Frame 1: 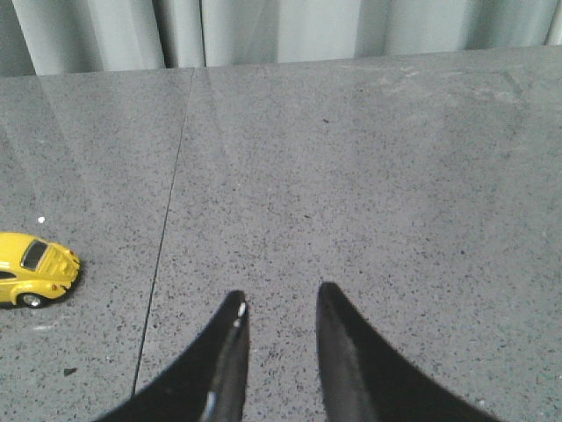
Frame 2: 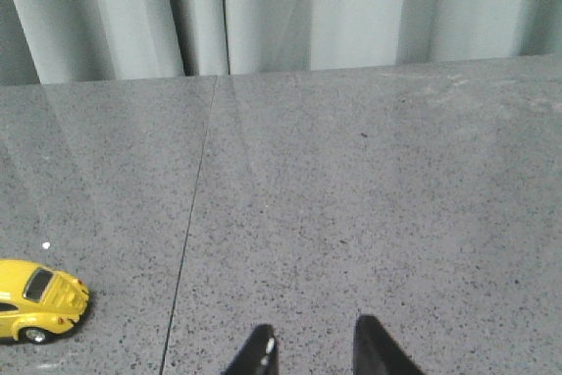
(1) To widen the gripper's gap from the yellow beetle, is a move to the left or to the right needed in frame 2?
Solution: right
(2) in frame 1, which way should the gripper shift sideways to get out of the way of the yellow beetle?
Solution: right
